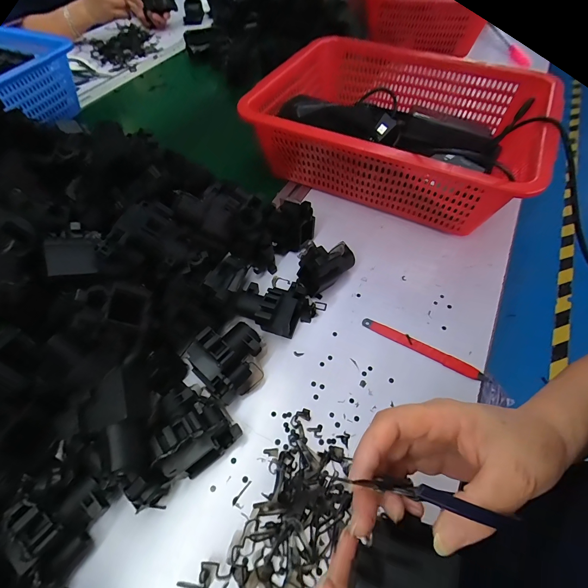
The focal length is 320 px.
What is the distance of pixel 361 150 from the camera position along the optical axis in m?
0.369

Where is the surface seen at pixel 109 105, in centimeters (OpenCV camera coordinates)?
(-40.3, -41.3, 69.5)

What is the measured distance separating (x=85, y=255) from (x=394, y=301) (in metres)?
0.336

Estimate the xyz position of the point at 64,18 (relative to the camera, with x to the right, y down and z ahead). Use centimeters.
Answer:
(-57.5, -69.0, 79.6)

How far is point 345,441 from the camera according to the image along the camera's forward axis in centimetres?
30.5

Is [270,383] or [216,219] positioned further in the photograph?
[216,219]

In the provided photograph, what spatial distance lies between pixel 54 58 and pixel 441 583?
2.719ft

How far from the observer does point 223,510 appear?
27.4cm

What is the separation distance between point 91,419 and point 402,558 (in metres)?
0.219

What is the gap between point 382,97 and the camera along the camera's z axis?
1.732 feet

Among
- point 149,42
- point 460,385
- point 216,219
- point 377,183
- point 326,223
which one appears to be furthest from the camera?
point 149,42

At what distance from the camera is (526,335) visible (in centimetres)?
115.1

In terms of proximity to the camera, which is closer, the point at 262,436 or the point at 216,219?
the point at 262,436

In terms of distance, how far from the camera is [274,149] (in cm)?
45.6

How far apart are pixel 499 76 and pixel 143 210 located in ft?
1.749

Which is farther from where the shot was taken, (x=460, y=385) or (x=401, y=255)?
(x=401, y=255)

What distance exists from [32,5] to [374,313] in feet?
4.030

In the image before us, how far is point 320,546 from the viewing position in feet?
0.853

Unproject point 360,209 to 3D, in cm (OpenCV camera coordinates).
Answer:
(10.0, -12.7, 47.9)

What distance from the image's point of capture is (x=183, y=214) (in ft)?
1.185

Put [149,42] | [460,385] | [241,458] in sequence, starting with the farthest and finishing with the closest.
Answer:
[149,42]
[460,385]
[241,458]

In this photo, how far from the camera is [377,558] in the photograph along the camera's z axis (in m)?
0.154

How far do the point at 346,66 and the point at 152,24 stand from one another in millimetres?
688
